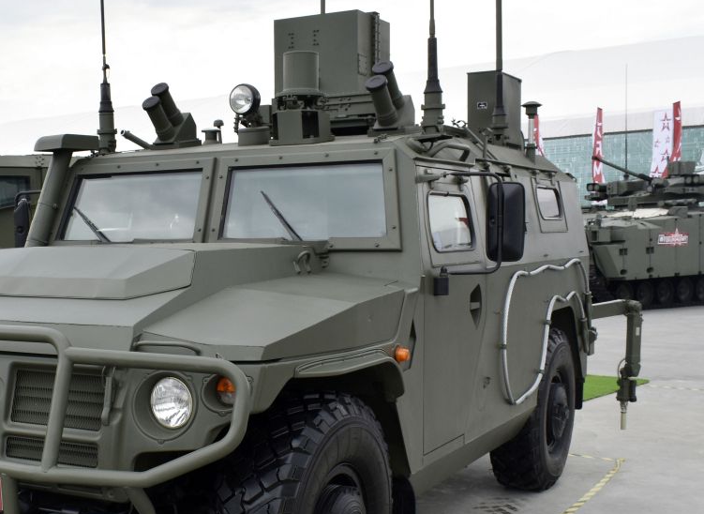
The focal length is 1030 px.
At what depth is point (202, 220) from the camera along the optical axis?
498 centimetres

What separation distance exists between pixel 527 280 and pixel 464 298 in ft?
3.43

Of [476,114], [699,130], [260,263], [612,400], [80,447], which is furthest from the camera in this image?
[699,130]

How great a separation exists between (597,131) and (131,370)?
1195 inches

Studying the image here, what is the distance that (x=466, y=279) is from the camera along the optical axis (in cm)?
517

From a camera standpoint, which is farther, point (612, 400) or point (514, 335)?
point (612, 400)

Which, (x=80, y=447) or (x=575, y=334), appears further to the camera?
(x=575, y=334)

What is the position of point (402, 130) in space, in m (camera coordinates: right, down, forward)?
(0.26, -0.66, 5.46)

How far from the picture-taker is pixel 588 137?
37402 millimetres

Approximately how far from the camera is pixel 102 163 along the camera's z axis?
17.9 ft

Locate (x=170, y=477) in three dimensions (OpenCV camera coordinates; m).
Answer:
(-0.58, 0.71, 3.25)

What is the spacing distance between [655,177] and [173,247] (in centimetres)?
2295

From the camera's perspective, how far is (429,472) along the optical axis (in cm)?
484

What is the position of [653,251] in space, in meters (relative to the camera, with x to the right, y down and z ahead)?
(6.28, -0.10, 21.93)

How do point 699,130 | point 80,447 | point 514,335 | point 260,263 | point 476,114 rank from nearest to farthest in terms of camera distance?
point 80,447, point 260,263, point 514,335, point 476,114, point 699,130

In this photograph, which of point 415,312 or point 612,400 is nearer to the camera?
point 415,312

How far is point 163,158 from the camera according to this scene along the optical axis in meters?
5.33

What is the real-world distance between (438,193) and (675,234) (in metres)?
18.4

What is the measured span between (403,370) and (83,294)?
1.37 meters

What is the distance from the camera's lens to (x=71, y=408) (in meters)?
3.54

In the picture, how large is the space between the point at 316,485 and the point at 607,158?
115 ft

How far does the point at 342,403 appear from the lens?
394 cm

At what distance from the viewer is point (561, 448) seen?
6.88 m
